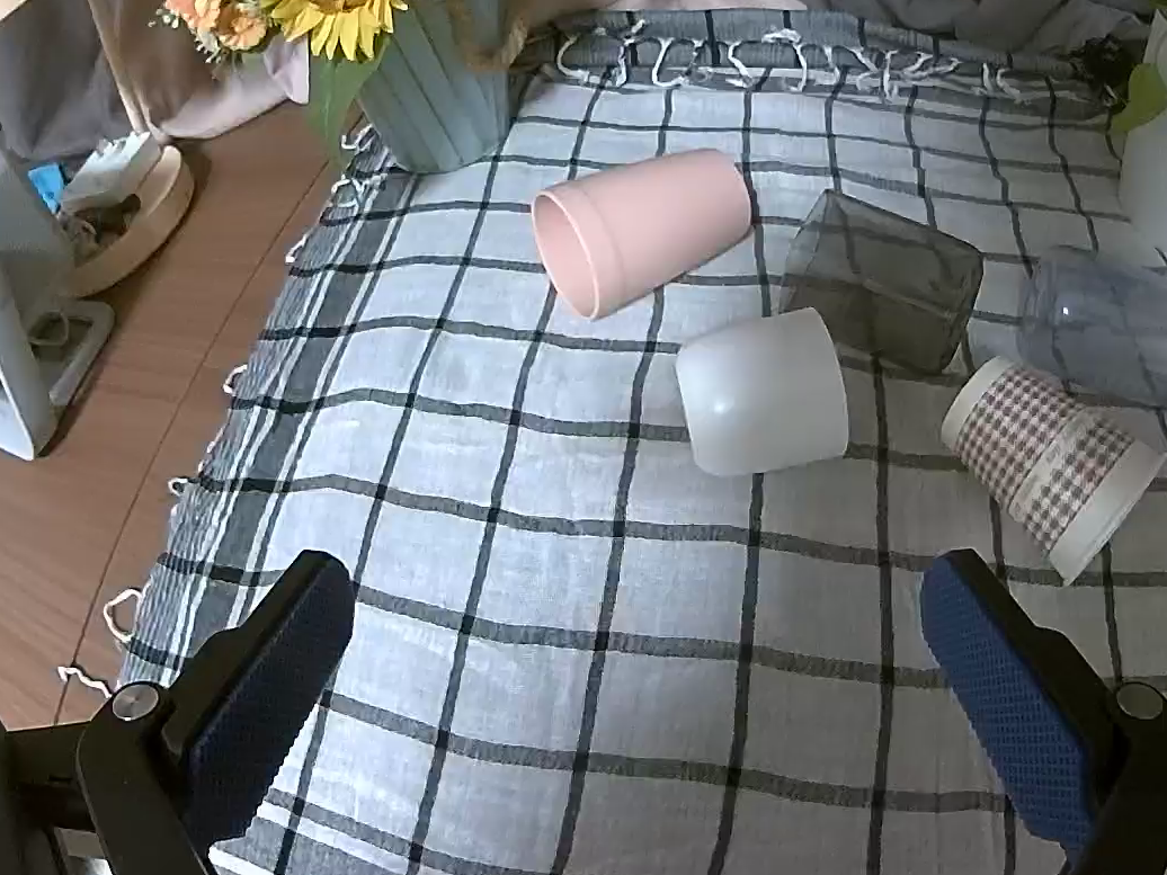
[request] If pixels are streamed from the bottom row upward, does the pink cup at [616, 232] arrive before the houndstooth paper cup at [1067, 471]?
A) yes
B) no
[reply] B
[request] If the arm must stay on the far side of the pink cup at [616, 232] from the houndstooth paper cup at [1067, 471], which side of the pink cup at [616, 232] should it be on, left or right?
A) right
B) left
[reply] B
